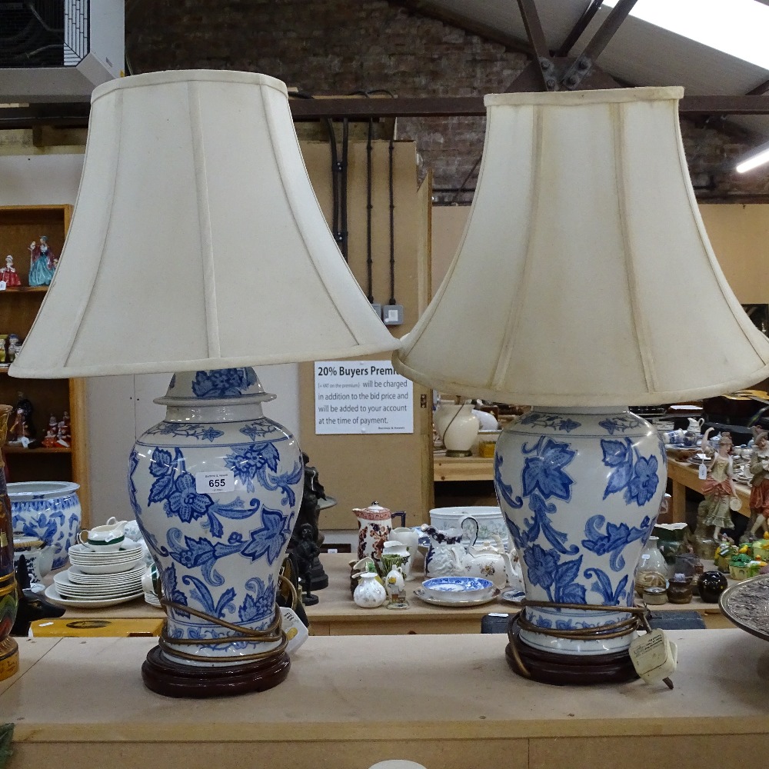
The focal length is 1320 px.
In the real world, the longest dimension of the table lamp at (x=203, y=315) is about 0.83 metres.
Tip to tip, the porcelain figurine at (x=718, y=486) measures about 0.26 metres.
Depth comparison of the white porcelain bowl at (x=477, y=513) and the table lamp at (x=203, y=315): the farther is the white porcelain bowl.
Measured across, the table lamp at (x=203, y=315) comes to 0.50 metres.
The direct distance between the table lamp at (x=203, y=315) and the white porcelain bowl at (x=477, y=513) works out to 1.57 metres.
